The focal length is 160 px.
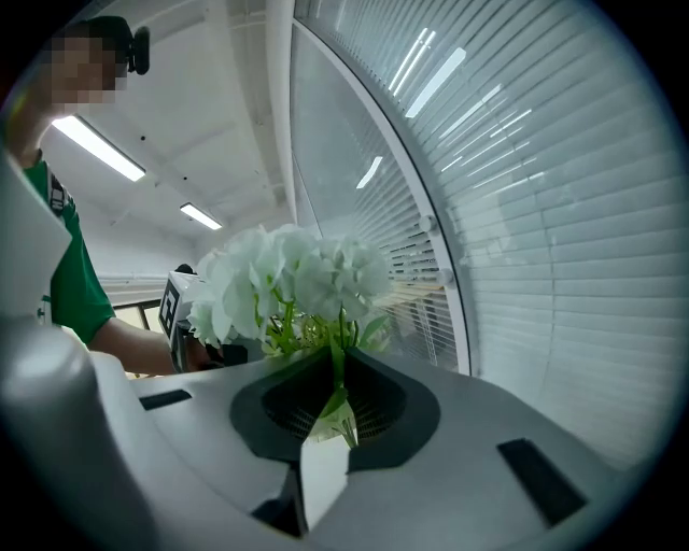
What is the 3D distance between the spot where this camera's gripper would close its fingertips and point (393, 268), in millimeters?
450

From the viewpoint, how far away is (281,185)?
3110 millimetres

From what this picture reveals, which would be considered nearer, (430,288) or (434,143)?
(434,143)

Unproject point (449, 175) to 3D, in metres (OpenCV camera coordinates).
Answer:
(0.188, -0.168, 0.233)

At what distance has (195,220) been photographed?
2.754m

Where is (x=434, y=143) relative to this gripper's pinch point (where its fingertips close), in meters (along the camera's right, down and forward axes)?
(0.173, -0.285, 0.120)

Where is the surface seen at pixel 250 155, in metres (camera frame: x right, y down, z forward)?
(-1.477, -1.845, 2.054)

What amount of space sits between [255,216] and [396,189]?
445.9cm

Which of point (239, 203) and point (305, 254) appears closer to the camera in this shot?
point (305, 254)

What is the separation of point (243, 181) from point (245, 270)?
3524 millimetres

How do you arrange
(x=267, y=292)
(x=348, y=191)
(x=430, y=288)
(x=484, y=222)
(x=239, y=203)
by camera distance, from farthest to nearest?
(x=239, y=203), (x=348, y=191), (x=430, y=288), (x=484, y=222), (x=267, y=292)

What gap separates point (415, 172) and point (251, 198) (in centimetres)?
393.1

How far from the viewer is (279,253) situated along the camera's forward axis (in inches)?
3.84

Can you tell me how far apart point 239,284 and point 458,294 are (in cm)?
34.0

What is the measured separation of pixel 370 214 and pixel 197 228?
454.3 centimetres

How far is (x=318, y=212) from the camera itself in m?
1.213

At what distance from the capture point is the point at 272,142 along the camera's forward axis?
1.959m

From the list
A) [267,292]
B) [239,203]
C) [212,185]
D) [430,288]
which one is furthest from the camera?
[239,203]

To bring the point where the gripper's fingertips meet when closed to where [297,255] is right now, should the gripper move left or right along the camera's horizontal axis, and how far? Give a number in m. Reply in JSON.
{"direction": "left", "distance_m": 0.021}

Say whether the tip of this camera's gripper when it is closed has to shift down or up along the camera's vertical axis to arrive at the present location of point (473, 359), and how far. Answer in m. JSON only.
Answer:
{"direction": "down", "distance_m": 0.147}

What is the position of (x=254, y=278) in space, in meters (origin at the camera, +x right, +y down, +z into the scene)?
(-0.056, 0.004, 0.095)

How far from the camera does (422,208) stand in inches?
11.20

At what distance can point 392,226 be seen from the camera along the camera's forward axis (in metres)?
0.441

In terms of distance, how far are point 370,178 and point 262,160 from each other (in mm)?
2812

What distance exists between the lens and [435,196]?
267 millimetres

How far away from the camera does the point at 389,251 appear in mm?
505

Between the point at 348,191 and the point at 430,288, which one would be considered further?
the point at 348,191
